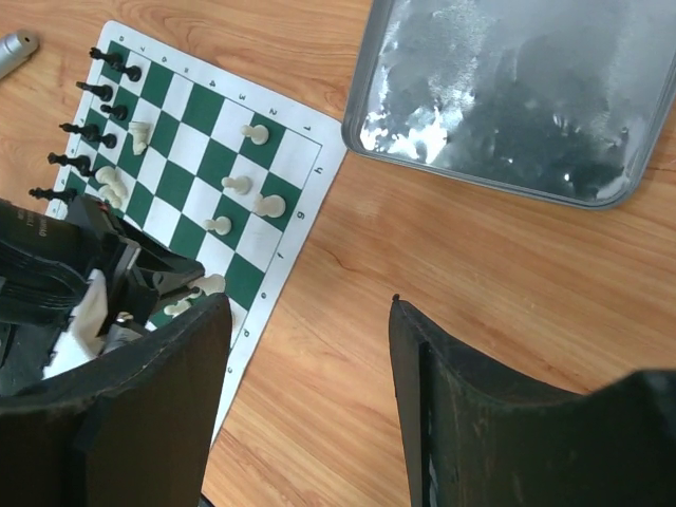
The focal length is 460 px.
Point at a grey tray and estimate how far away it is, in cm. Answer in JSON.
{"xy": [512, 95], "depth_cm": 27.4}
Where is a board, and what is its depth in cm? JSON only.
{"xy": [189, 97], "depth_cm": 41.4}
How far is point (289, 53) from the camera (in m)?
0.361
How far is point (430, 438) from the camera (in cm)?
8.6
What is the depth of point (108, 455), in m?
0.064
